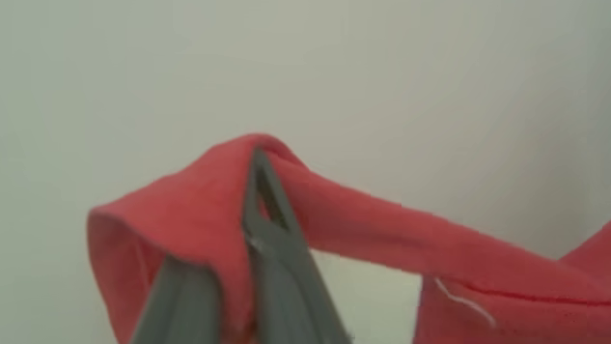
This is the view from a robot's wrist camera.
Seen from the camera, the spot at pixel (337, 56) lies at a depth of twenty-six centimetres.
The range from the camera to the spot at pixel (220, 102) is twenty-three centimetres.
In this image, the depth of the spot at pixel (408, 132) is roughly thirty centimetres.
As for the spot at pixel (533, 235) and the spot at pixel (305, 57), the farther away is the spot at pixel (533, 235).
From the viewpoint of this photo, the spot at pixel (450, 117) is thirty-two centimetres away.
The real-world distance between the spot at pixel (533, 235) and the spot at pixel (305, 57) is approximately twenty-four centimetres.
